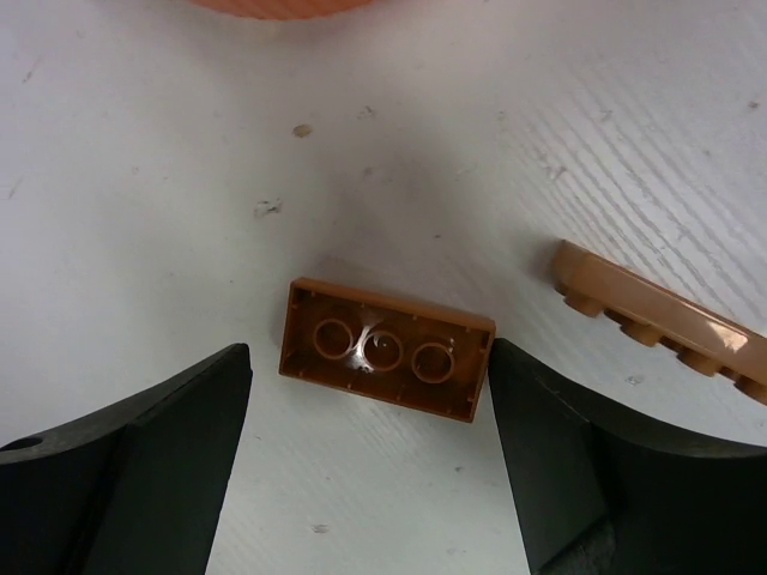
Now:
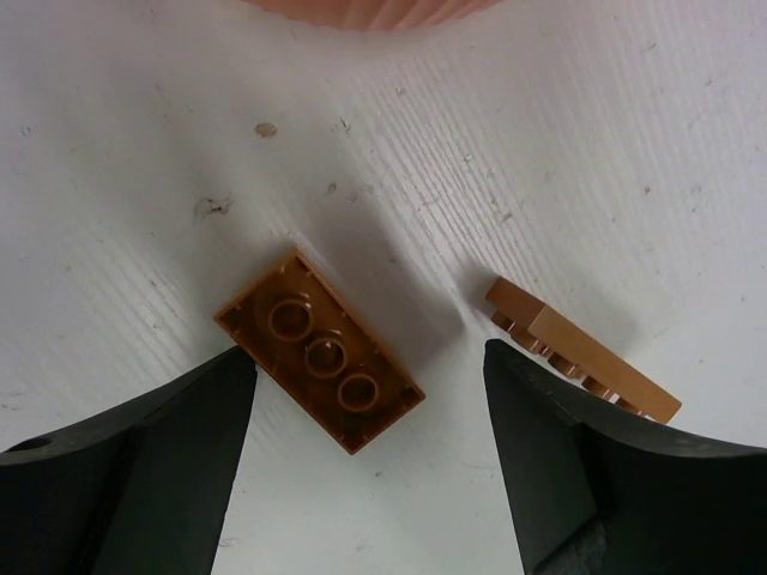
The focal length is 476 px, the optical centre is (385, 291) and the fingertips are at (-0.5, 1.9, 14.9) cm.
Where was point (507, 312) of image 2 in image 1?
[566, 280]
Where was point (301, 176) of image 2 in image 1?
[338, 167]
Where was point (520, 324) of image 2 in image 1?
[582, 290]
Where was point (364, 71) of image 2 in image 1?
[382, 55]
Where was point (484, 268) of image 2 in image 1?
[542, 232]
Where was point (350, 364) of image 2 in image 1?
[407, 342]
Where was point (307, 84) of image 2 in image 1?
[331, 81]
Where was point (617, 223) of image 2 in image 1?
[714, 155]
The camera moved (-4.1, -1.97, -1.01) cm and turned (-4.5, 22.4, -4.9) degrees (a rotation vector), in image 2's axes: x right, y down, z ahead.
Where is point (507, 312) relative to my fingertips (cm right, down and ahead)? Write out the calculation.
In image 1: (566, 280)
Lens distortion: small
Corrected for the turn = (566, 280) rotated by (4.5, -22.4, 4.9) degrees = (374, 251)
Disparity in x = 374 - 507 = -133 px
Pixels from centre = 374 - 385 = -11 px
Depth = (focal length · move right - pixels from centre · move ahead) / disparity = (476 · (-4.1) - (-11) · (-1.01)) / (-133) = (-1951.6 - 11.11) / (-133) = -1962.71 / (-133) = 14.8 cm
Right of the camera = (x - centre x) · depth / focal length = (507 - 385) · 14.8 / 476 = 3.8 cm
Down from the camera = (y - centre y) · depth / focal length = (312 - 291) · 14.8 / 476 = 0.7 cm
Offset = (right, down, depth) - fingertips = (3.8, 0.7, 14.8) - (-0.5, 1.9, 14.9) = (4.3, -1.2, -0.1) cm
Between the fingers? maybe
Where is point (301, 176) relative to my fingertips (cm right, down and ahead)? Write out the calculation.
In image 1: (338, 167)
Lens distortion: small
Corrected for the turn = (338, 167) rotated by (4.5, -22.4, 4.9) degrees = (143, 95)
Disparity in x = 143 - 301 = -158 px
Pixels from centre = 143 - 385 = -242 px
Depth = (focal length · move right - pixels from centre · move ahead) / disparity = (476 · (-4.1) - (-242) · (-1.01)) / (-158) = (-1951.6 - 244.42) / (-158) = -2196.02 / (-158) = 13.9 cm
Right of the camera = (x - centre x) · depth / focal length = (301 - 385) · 13.9 / 476 = -2.5 cm
Down from the camera = (y - centre y) · depth / focal length = (176 - 291) · 13.9 / 476 = -3.4 cm
Offset = (right, down, depth) - fingertips = (-2.5, -3.4, 13.9) - (-0.5, 1.9, 14.9) = (-2.0, -5.3, -1.0) cm
Between the fingers? no
